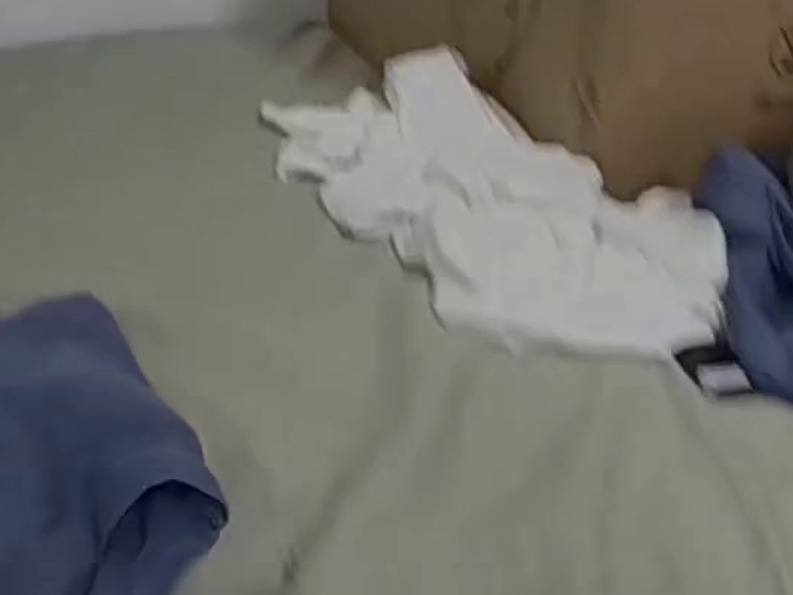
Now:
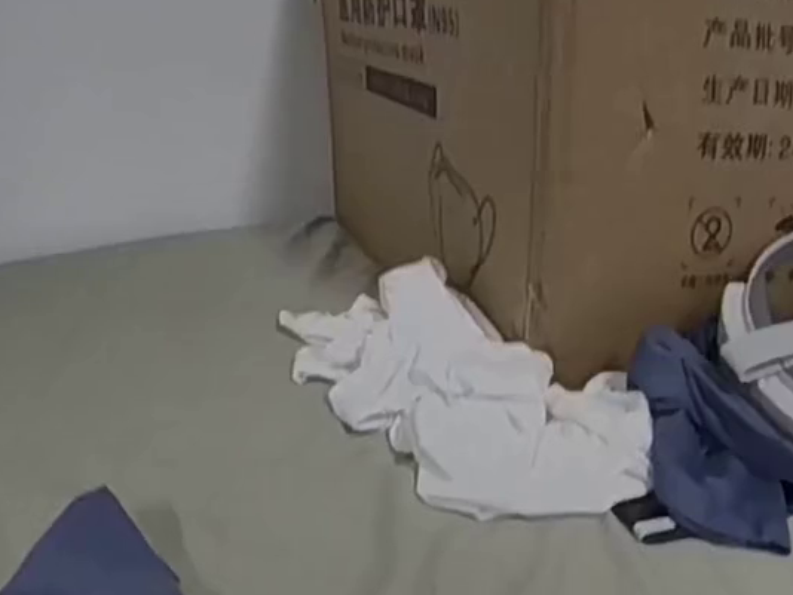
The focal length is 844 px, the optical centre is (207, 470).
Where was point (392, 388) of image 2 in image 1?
[402, 187]
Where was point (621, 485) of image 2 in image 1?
[686, 325]
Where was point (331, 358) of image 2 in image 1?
[324, 153]
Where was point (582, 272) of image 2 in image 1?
[644, 70]
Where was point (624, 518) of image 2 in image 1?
[688, 366]
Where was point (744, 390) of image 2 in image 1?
out of view
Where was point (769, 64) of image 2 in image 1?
out of view
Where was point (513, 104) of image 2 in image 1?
out of view
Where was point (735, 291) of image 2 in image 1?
out of view
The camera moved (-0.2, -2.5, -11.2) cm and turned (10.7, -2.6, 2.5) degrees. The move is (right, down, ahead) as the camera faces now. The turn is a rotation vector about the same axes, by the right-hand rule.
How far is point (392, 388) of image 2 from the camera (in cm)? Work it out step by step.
Same point in image 1: (402, 187)
Lens distortion: too large to triangulate
Depth by eye ≈ 60.6 cm
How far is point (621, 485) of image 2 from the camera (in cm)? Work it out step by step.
Same point in image 1: (686, 325)
Lens distortion: too large to triangulate
Depth by eye ≈ 49.5 cm
